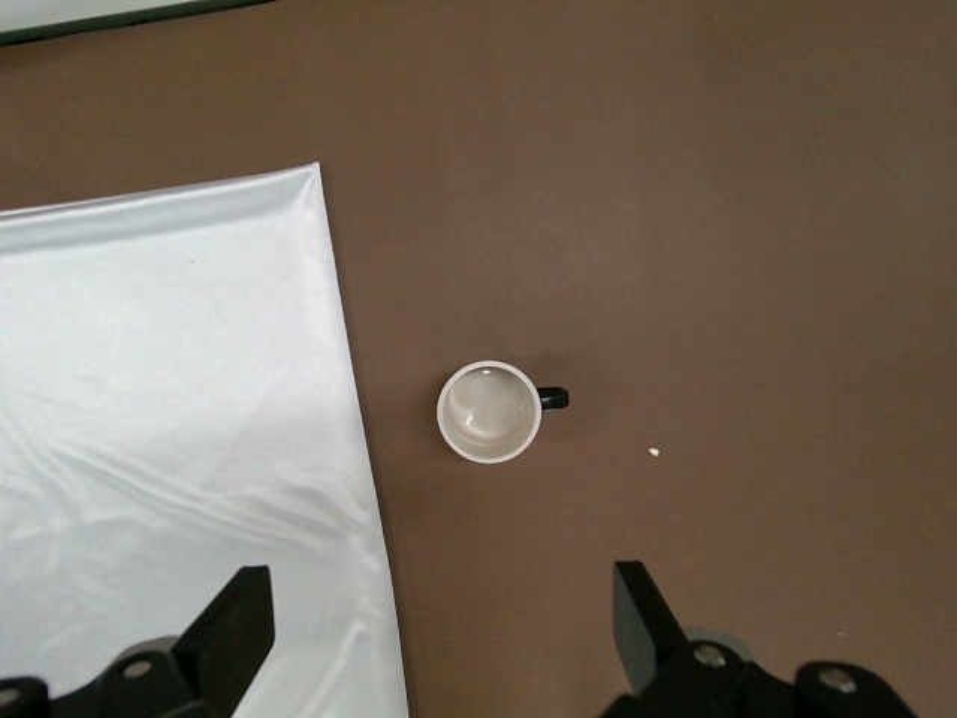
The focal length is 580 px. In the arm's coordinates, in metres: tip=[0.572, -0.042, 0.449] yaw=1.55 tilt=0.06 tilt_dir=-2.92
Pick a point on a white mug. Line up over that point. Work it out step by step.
White mug: pixel (489, 413)
Spot straight below the gripper: (474, 393)
Error right in the image ≈ 0.016 m
Error up in the image ≈ -0.021 m
Image right, in the arm's axes = (cos(yaw), sin(yaw)) = (cos(1.55), sin(1.55)) = (0.021, 1.000)
Image up, in the arm's axes = (-sin(yaw), cos(yaw)) = (-1.000, 0.021)
Move = error right * image right + error up * image up = 0.016 * (0.021, 1.000) + (-0.021) * (-1.000, 0.021) = (0.021, 0.016) m
New position = tip + move = (0.572, -0.042) + (0.021, 0.016) = (0.593, -0.026) m
Distance to move = sqrt(0.021^2 + 0.016^2) = 0.026 m
Lined up before moving (within 0.02 m)? 0.026 >= 0.02, so no
